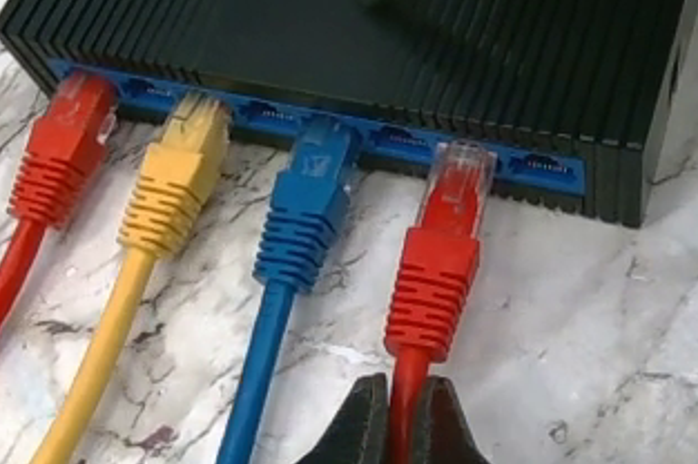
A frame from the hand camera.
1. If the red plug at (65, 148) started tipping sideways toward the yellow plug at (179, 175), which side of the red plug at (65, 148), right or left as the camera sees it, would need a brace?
Right.
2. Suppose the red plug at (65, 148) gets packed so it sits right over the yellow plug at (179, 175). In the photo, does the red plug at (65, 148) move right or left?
Right.
